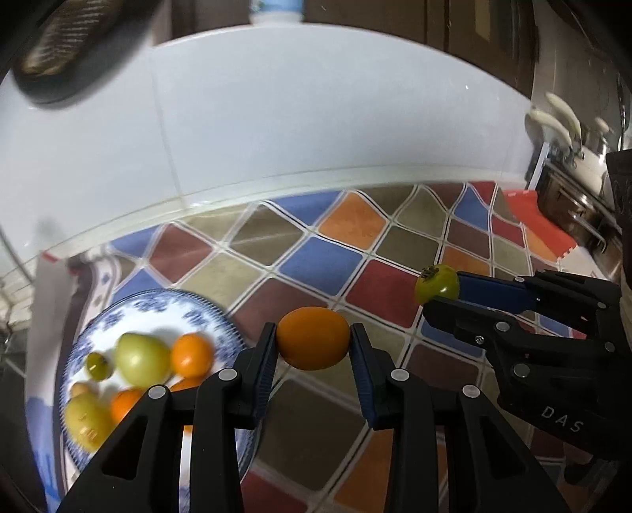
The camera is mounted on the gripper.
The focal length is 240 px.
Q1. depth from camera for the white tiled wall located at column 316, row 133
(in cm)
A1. 25.3 cm.

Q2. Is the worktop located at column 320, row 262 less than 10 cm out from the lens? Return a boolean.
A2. False

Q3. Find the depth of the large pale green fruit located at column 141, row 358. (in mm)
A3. 132 mm.

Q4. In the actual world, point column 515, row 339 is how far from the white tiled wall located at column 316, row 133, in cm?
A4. 27.2 cm.

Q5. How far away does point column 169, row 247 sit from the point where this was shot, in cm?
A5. 25.5 cm.

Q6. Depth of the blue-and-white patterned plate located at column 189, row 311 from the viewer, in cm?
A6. 20.0 cm.

